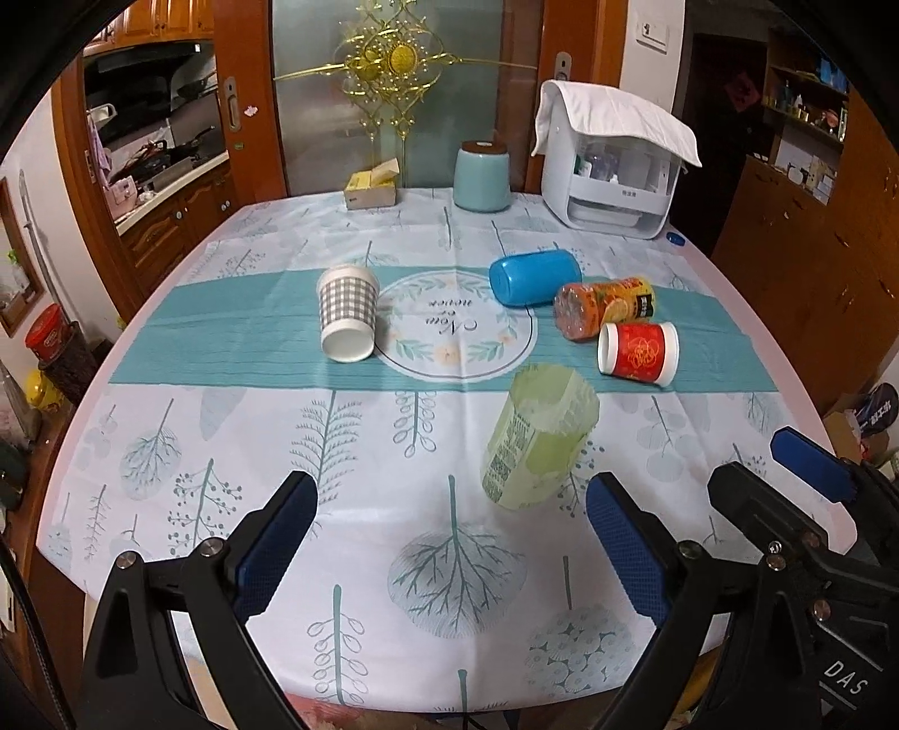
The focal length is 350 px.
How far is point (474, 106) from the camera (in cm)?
60.1
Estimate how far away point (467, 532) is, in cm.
24.0
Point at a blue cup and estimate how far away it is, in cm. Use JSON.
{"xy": [534, 278], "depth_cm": 38.4}
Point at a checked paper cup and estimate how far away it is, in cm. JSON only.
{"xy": [346, 320], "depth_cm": 31.1}
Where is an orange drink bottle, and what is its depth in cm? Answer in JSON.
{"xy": [604, 309], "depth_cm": 34.5}
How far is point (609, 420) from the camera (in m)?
0.309
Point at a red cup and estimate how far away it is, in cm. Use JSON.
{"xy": [638, 354], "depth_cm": 30.6}
